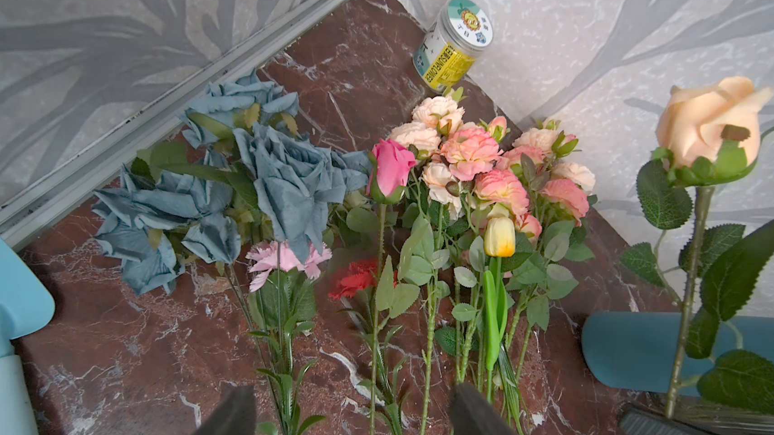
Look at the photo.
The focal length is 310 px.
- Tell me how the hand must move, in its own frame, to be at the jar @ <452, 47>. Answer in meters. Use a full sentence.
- The hand-frame displacement from the fingertips to the jar @ <452, 47> is 0.136 meters right, 0.107 meters up and 0.415 meters forward.
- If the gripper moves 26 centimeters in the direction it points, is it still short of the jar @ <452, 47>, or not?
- Yes.
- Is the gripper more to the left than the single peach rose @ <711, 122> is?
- Yes.
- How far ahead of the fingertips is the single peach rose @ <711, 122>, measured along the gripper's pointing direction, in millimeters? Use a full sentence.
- Looking down the gripper's axis, the fingertips are behind the single peach rose @ <711, 122> by 119 millimeters.
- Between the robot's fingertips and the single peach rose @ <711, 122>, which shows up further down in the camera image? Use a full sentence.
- The robot's fingertips are further down in the camera image.
